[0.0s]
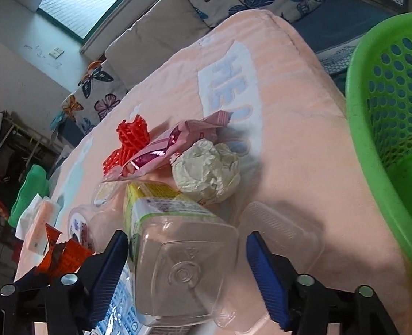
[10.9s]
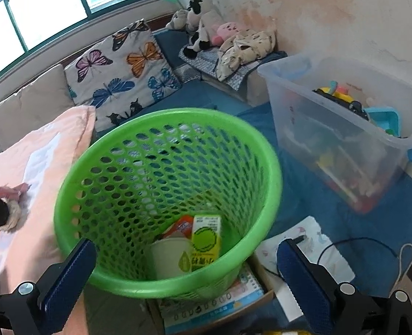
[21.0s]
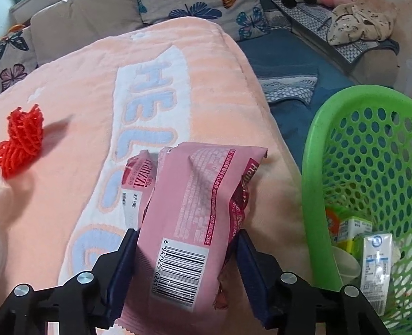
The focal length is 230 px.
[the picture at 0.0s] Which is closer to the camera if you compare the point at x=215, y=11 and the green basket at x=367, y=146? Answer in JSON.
{"result": "green basket at x=367, y=146"}
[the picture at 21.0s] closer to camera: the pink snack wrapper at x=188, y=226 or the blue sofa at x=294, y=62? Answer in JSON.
{"result": "pink snack wrapper"}
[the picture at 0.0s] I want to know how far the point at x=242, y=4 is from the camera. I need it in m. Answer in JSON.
{"result_m": 0.825}
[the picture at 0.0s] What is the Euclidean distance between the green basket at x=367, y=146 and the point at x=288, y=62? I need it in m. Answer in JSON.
{"result_m": 0.151}
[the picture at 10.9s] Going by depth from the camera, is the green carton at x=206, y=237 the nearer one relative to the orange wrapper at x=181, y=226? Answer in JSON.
{"result": true}
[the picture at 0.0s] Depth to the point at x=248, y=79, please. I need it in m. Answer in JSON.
{"result_m": 0.257}
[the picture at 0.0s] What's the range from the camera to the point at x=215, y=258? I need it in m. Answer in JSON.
{"result_m": 0.096}
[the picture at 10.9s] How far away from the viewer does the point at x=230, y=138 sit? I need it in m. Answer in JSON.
{"result_m": 0.310}
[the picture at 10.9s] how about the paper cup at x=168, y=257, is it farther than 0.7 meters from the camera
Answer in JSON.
{"result": false}
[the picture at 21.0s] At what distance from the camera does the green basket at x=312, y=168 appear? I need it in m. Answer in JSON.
{"result_m": 0.134}
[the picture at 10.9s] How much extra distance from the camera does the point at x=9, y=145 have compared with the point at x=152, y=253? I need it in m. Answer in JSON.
{"result_m": 0.632}
